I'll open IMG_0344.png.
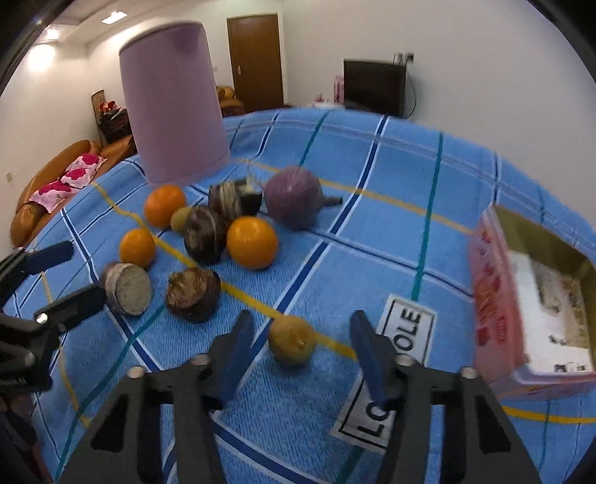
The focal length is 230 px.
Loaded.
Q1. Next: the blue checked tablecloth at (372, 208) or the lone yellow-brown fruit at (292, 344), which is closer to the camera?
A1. lone yellow-brown fruit

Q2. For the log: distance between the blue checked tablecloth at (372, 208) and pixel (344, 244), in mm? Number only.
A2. 59

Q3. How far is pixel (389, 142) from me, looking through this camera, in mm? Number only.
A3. 233

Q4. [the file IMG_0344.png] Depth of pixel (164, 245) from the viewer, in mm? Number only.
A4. 189

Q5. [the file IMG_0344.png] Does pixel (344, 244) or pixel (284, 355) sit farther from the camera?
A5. pixel (344, 244)

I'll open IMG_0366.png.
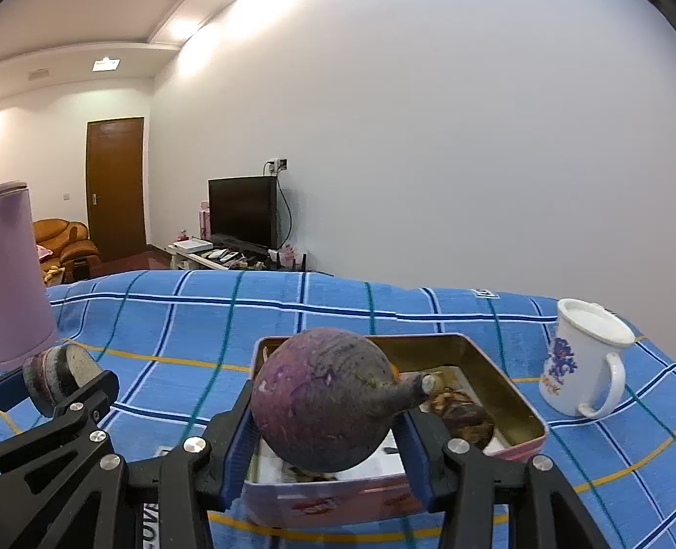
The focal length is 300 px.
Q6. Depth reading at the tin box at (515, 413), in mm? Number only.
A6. 183

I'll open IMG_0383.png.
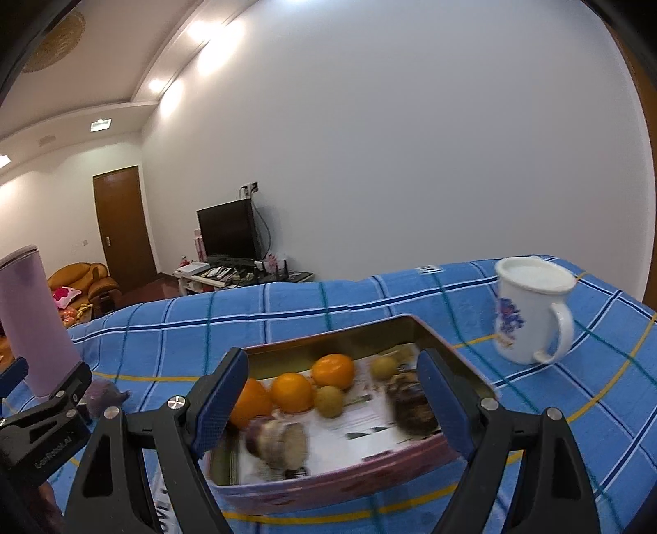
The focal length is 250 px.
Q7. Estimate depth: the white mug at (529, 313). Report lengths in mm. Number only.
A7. 187

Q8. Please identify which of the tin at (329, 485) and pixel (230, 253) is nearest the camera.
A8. tin at (329, 485)

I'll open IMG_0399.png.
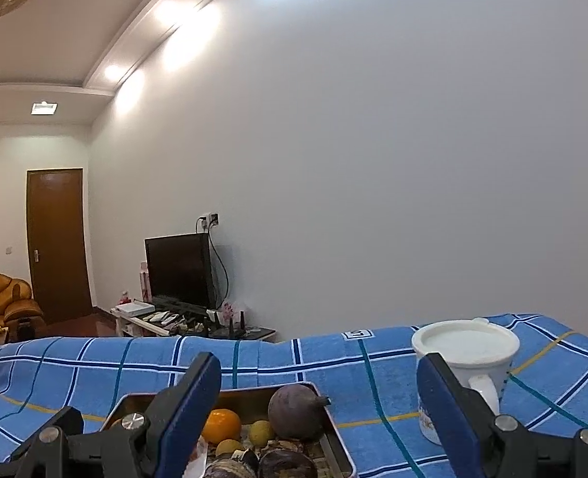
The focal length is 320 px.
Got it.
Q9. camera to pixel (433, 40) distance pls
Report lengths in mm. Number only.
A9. 1036

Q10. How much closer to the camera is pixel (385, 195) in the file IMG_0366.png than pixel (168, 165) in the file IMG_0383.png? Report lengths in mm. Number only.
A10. 1066

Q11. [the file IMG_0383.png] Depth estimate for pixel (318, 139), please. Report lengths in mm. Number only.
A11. 1285

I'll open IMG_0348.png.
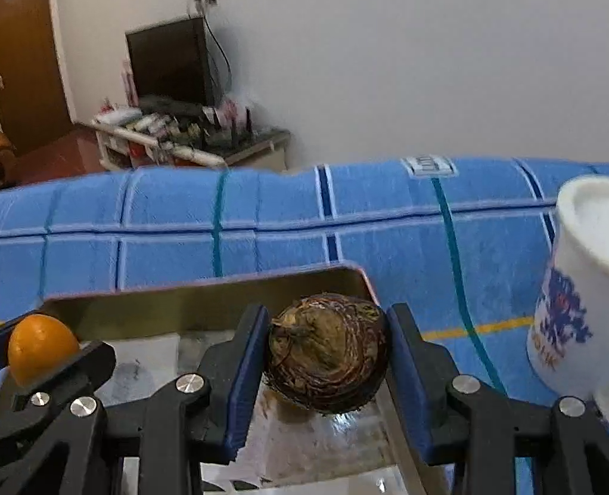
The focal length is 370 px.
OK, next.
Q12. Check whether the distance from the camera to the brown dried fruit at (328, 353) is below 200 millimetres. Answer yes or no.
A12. Yes.

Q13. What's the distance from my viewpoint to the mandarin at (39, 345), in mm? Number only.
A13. 115

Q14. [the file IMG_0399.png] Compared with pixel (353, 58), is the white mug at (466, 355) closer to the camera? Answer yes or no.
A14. Yes.

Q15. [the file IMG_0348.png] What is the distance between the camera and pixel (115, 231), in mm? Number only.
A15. 247

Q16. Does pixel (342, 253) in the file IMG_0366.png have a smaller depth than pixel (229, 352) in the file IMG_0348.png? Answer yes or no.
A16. No.

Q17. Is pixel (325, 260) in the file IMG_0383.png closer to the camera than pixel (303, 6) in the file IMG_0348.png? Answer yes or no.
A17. No.

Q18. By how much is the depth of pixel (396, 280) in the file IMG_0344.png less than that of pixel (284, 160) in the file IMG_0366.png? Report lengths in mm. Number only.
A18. 1600

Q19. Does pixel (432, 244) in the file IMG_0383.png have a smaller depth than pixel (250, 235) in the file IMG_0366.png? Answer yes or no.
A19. Yes.

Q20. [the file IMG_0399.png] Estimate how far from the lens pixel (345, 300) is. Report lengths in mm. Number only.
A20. 1375

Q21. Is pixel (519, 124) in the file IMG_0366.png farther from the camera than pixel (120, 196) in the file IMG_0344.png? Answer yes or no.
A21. Yes.

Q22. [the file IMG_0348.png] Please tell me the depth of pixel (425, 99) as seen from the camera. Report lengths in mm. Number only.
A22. 1050

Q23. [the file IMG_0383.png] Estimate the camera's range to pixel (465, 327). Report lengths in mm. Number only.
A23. 282

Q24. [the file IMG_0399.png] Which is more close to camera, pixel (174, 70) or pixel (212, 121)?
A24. pixel (212, 121)

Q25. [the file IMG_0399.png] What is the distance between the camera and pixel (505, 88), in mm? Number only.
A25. 882

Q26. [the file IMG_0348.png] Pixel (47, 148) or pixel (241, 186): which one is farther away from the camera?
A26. pixel (47, 148)

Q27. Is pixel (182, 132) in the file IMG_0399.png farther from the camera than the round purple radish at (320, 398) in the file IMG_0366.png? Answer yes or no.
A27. Yes.

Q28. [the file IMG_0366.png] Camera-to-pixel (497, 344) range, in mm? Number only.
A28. 304

